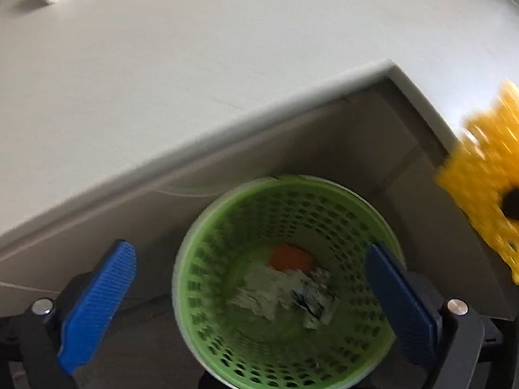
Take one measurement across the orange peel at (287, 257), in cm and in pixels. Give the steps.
Physical size ≈ 8.8 cm
Edges: (269, 256), (314, 259)
Size in pixels = √((314 − 269)² + (259 − 256)²) = 45 px
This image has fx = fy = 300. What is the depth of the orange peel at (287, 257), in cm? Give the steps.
Distance = focal length × physical size ÷ size in pixels = 300 × 8.8 ÷ 45 = 58.7 cm
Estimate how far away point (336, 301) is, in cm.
48.4
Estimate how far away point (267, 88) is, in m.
0.219
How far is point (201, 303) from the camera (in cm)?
36.2
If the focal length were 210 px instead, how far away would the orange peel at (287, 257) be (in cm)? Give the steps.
Distance = focal length × physical size ÷ size in pixels = 210 × 8.8 ÷ 45 = 41.1 cm
